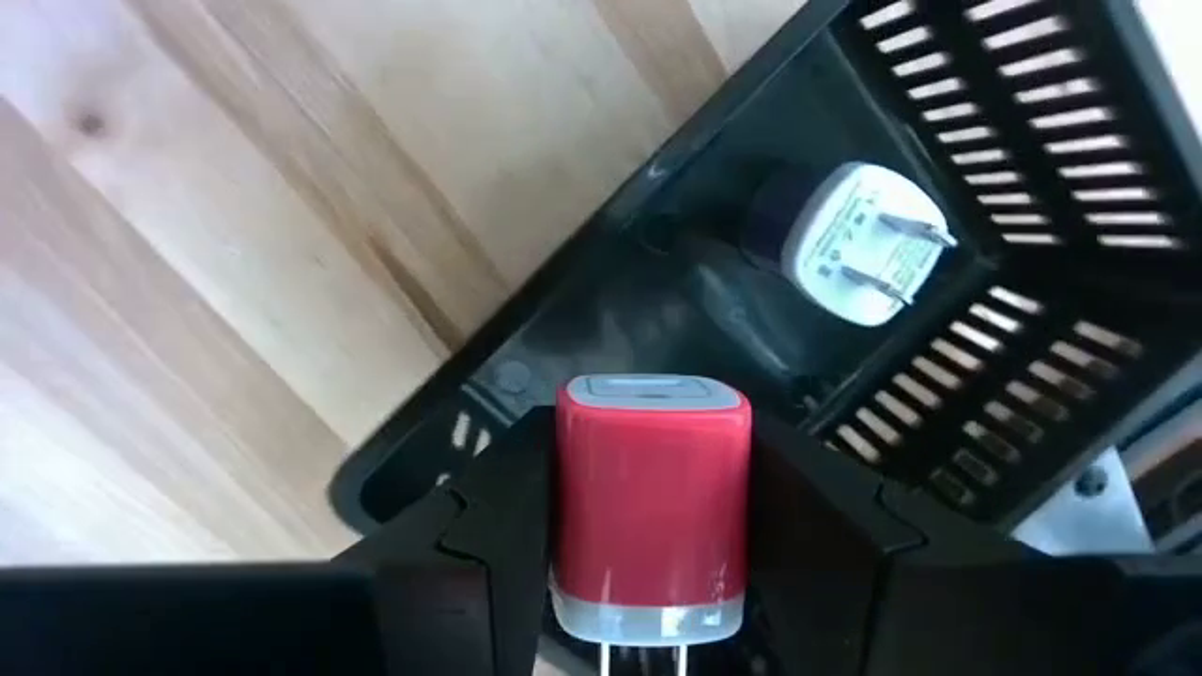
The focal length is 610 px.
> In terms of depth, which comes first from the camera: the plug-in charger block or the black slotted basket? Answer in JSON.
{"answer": "plug-in charger block"}
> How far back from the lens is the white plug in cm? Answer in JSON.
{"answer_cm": 12.4}
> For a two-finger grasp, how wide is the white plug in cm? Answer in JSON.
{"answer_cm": 3.0}
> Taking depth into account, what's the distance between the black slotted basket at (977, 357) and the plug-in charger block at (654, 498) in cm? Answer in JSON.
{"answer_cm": 11.7}
